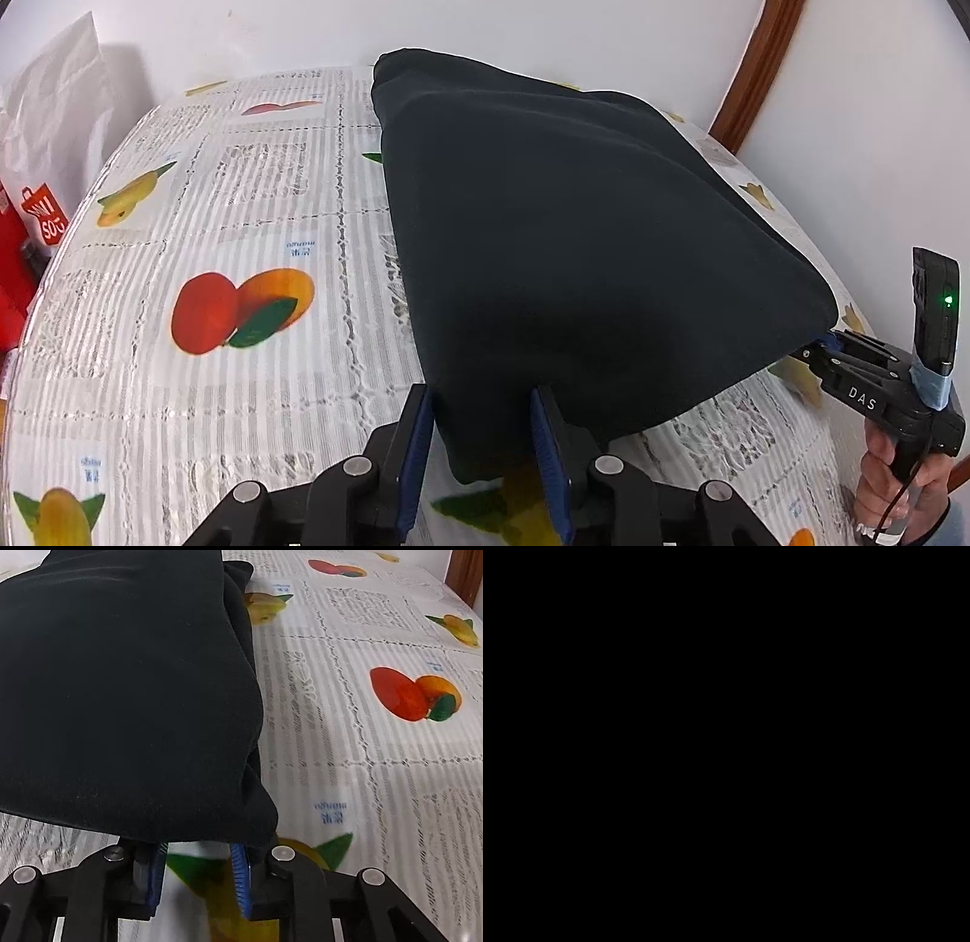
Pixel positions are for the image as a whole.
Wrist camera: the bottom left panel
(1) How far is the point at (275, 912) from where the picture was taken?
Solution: 7.3 cm
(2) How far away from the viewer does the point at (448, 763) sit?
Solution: 16.3 cm
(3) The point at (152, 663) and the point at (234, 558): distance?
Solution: 30.9 cm
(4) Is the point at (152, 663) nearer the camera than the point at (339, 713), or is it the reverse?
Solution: The point at (152, 663)
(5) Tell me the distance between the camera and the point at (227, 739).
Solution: 10.4 cm
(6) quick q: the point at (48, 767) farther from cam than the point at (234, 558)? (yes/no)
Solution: No
